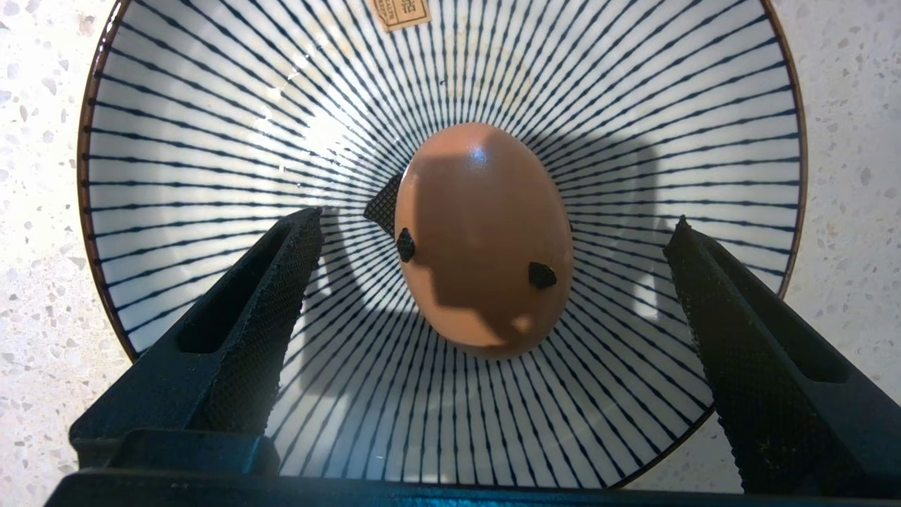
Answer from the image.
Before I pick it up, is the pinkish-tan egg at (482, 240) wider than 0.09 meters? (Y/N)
N
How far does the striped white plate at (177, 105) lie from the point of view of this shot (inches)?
4.5
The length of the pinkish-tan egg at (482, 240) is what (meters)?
0.057
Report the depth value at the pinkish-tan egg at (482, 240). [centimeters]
9.7
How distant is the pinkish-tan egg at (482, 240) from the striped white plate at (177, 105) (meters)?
0.086
